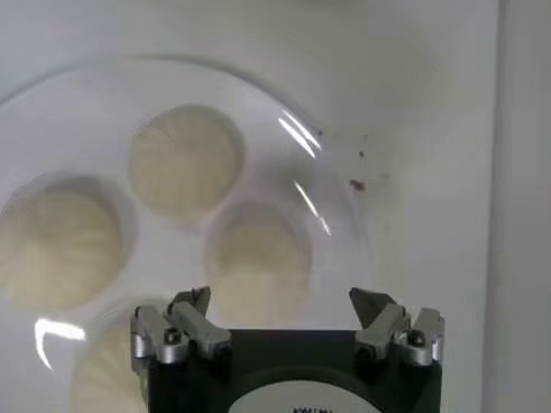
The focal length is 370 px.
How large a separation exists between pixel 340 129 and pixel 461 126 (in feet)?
0.45

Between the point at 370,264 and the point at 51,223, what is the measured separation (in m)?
0.25

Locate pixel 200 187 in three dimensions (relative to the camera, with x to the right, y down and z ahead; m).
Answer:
(-0.060, -0.014, 0.289)

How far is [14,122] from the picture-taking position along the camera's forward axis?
9.41 inches

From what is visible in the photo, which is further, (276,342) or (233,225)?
(233,225)

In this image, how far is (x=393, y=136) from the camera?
1.173 ft

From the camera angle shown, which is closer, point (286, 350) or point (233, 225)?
point (286, 350)

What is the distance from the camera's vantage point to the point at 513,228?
36.6 cm

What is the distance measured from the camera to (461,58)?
1.290 feet

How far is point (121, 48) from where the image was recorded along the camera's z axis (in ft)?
0.96

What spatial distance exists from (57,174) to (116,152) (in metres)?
0.04

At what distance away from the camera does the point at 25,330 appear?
239mm

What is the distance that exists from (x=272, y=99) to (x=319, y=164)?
0.215ft

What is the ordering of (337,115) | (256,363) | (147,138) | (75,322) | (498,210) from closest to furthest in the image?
(256,363)
(75,322)
(147,138)
(337,115)
(498,210)

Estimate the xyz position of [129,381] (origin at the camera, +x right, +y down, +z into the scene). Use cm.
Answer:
(-9.1, 10.9, 22.4)

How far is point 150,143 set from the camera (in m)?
0.28

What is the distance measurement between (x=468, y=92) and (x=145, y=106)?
325mm

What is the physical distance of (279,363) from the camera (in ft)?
0.46

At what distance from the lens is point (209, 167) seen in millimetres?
292

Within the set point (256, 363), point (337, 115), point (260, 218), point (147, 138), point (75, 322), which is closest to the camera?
point (256, 363)

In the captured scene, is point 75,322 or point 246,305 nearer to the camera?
point 75,322

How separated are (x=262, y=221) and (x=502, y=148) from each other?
27.2 cm

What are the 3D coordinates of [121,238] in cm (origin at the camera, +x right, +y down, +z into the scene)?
(-11.4, 2.4, 26.7)
